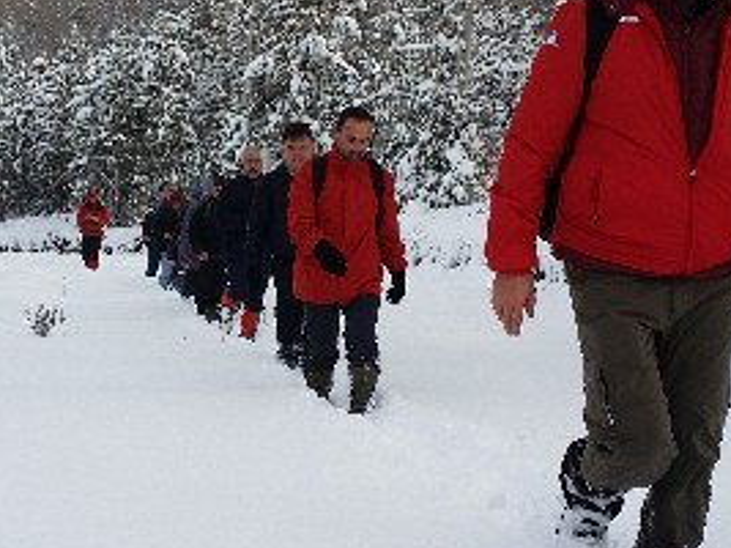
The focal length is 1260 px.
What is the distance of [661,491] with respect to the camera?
351 centimetres

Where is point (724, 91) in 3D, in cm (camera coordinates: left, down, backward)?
(-97, -50, -344)

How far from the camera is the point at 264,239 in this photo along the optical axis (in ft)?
34.5

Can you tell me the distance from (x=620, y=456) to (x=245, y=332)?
857cm

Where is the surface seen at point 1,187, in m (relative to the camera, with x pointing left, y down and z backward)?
(21.66, -5.13, -73.52)

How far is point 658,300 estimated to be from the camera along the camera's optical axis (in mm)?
3455

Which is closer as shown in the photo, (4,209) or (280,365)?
(280,365)

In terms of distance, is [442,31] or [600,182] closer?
[600,182]

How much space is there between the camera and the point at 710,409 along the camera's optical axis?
355 cm

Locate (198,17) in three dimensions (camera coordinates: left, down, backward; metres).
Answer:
(8.89, -13.63, -65.95)

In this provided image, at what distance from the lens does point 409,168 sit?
37990mm

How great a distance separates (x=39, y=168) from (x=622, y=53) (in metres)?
70.0

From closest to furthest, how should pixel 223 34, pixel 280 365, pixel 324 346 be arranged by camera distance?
pixel 324 346 → pixel 280 365 → pixel 223 34

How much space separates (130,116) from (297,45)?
18468 mm

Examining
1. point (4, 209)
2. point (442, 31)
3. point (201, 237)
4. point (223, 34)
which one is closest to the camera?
point (201, 237)

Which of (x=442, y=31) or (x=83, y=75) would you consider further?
(x=83, y=75)

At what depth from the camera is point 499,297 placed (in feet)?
11.3

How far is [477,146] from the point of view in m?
27.9

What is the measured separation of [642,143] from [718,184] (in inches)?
9.9

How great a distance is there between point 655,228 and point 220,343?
26.6 feet

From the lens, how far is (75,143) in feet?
217

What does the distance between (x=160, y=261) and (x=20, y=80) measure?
177 ft

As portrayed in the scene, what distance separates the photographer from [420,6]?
46.5 m
